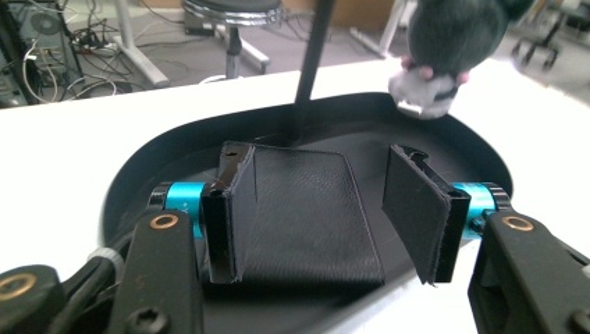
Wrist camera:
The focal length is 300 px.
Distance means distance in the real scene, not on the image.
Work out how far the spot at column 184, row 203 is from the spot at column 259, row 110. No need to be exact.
6 inches
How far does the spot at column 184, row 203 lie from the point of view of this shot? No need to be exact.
3 inches
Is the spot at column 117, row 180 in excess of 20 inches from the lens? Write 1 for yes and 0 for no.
0
